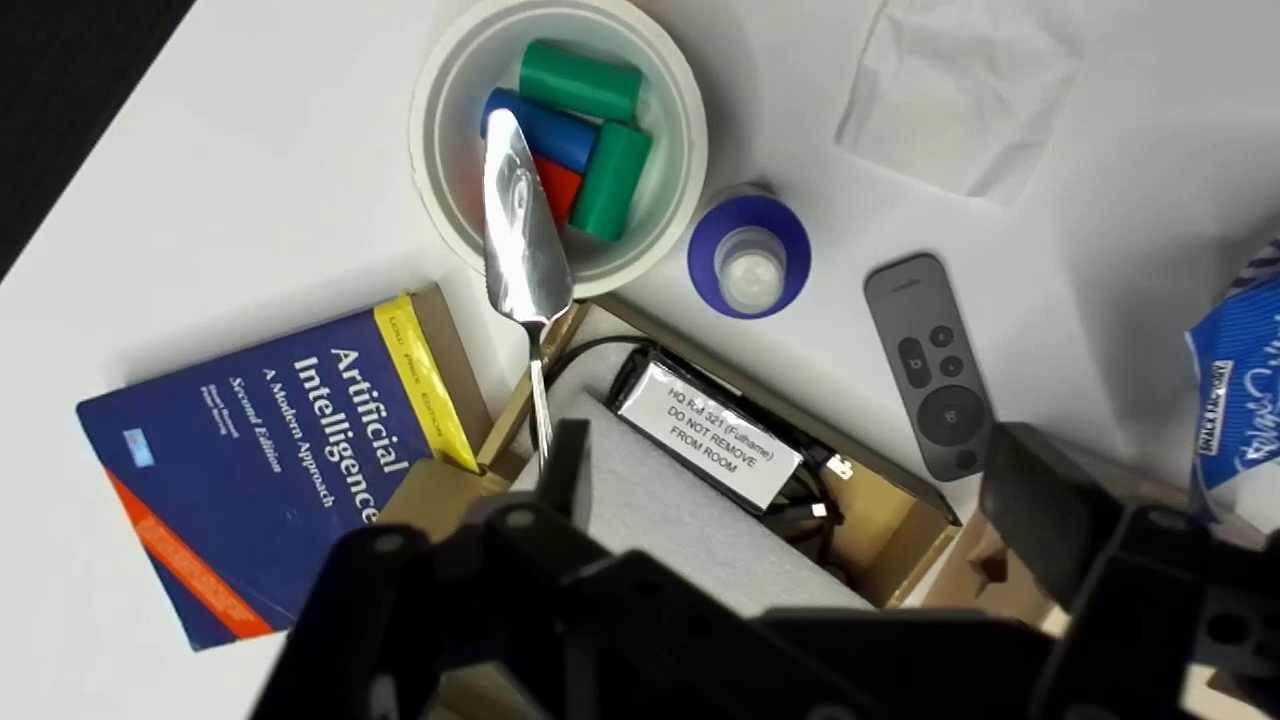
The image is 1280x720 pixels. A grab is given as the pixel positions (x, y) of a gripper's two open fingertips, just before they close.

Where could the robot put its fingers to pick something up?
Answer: [[683, 333], [827, 211]]

